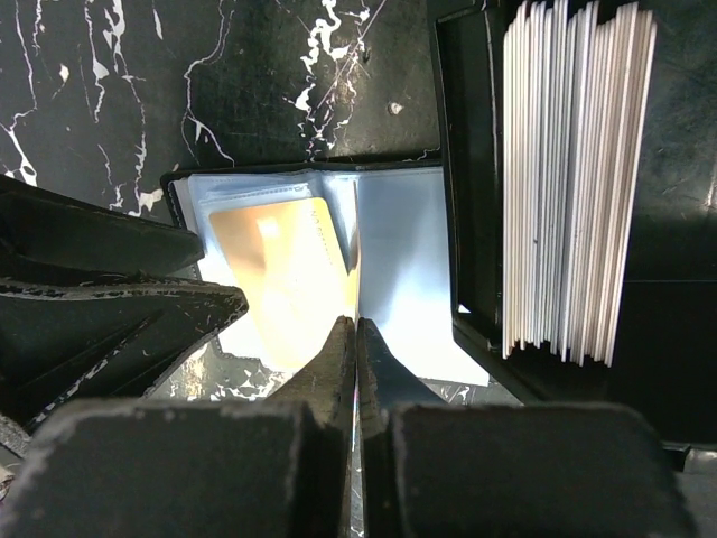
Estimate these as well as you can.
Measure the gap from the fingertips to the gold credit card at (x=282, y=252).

My estimate: 55 millimeters.

